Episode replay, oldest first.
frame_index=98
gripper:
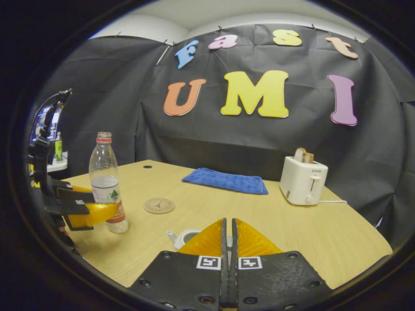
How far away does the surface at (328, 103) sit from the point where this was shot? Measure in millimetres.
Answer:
~455 mm.
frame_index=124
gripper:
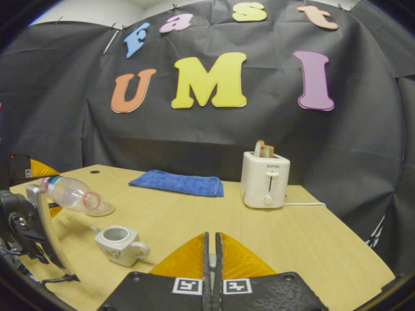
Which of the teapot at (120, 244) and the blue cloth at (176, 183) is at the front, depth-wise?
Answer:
The teapot.
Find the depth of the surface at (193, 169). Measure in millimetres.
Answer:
~820 mm.
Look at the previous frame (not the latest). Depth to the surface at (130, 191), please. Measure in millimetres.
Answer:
~464 mm.
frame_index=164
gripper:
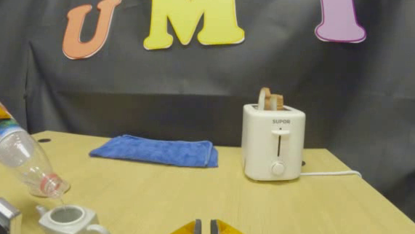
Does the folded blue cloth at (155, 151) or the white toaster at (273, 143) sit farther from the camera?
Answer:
The folded blue cloth.
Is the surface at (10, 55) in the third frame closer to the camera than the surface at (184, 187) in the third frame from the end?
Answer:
No.
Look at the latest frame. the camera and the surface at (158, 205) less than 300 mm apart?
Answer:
No.
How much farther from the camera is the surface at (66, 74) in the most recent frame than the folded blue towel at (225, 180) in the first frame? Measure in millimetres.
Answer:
390 mm.
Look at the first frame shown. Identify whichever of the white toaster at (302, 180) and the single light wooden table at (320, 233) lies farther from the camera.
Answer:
The white toaster.
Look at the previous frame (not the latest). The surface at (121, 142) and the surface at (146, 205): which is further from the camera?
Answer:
The surface at (121, 142).
